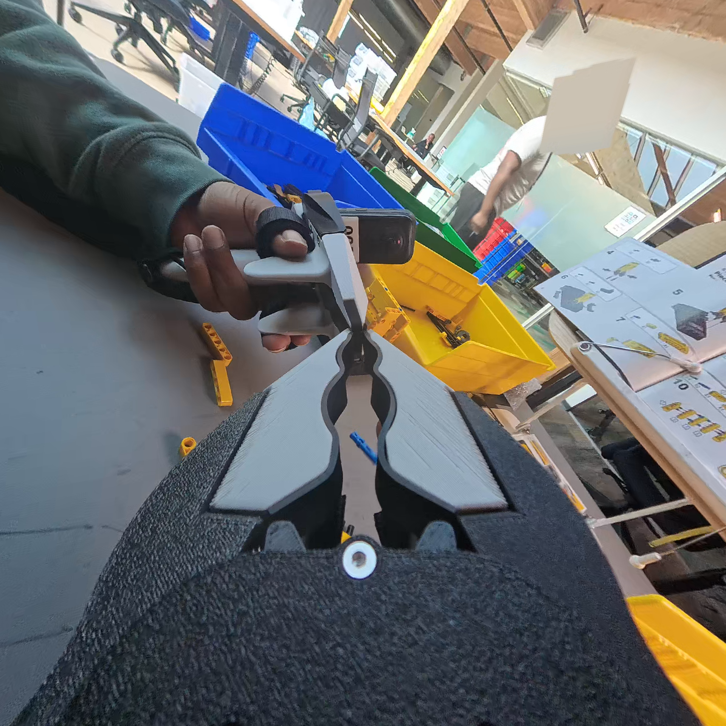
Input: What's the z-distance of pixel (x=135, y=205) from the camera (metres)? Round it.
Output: roughly 0.22 m
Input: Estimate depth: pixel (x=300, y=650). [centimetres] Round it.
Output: roughly 4 cm
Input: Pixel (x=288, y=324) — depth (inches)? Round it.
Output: roughly 7 in
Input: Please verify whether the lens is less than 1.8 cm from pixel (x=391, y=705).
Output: no
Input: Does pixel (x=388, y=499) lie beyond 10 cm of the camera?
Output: no
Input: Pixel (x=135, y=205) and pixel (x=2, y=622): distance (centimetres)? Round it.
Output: roughly 23 cm
